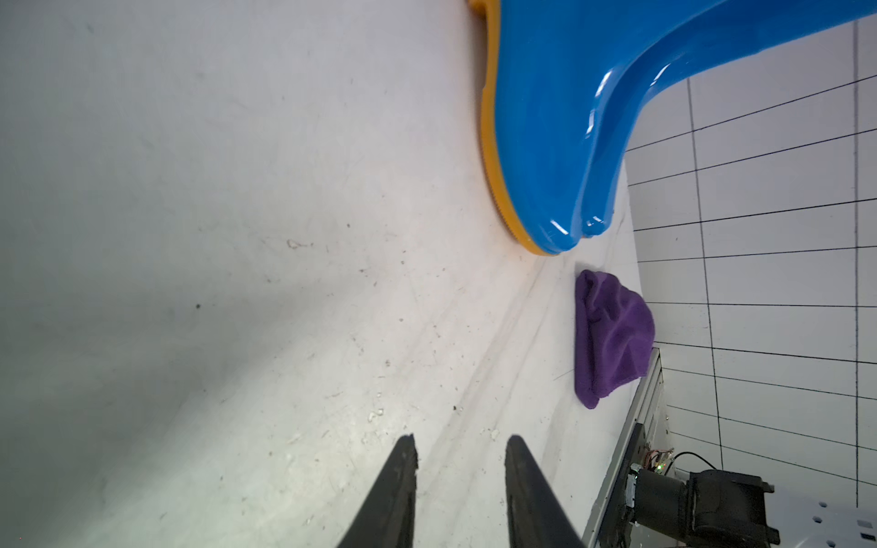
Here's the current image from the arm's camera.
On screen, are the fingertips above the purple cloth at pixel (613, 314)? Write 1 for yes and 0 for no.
0.

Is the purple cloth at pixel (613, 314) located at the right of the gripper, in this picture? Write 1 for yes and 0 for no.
1

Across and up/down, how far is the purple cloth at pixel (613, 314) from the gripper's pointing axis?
It's 17.3 cm right and 9.3 cm down.

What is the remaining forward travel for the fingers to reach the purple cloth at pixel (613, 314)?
20.7 cm along the approach axis.

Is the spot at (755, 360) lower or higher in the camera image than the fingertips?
The spot at (755, 360) is higher in the camera image.

